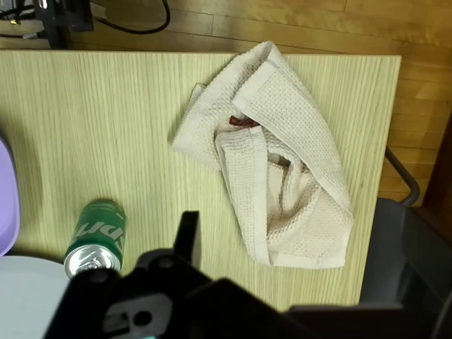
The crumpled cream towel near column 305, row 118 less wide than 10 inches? yes
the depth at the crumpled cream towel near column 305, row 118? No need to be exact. ~18 inches
